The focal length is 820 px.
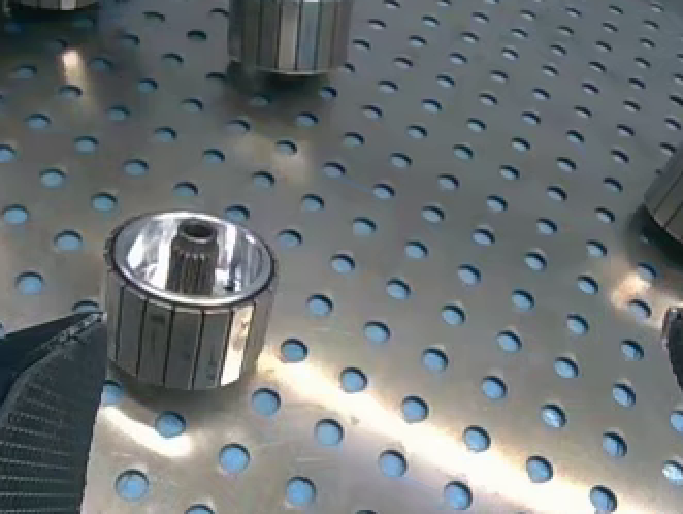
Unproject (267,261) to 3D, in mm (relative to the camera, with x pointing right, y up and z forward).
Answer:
(-17, -1, 181)

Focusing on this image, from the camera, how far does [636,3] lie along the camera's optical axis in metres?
0.38

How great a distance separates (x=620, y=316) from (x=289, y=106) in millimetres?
120

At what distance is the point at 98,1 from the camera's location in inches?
10.54

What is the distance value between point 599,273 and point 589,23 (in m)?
0.15

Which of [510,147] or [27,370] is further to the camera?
[510,147]

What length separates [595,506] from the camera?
0.20 meters

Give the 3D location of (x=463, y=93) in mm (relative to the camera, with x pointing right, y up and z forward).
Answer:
(43, 59, 294)

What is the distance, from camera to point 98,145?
0.23m

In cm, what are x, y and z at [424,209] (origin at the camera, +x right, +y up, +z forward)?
(2.5, 1.5, 24.9)

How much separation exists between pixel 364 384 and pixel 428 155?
93 mm

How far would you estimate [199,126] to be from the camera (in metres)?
0.25

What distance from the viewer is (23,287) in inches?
7.64

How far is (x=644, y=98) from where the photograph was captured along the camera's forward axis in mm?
324

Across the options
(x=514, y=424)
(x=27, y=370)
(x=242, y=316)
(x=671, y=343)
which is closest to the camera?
(x=27, y=370)

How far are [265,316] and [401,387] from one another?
1.75 inches

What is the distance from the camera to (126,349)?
0.557 ft

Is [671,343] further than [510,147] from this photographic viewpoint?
No

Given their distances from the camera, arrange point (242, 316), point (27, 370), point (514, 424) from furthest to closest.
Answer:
1. point (514, 424)
2. point (242, 316)
3. point (27, 370)

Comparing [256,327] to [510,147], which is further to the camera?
[510,147]

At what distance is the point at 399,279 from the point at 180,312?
0.08 meters

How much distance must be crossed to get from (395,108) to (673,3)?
7.48 inches

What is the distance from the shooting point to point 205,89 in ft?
0.85
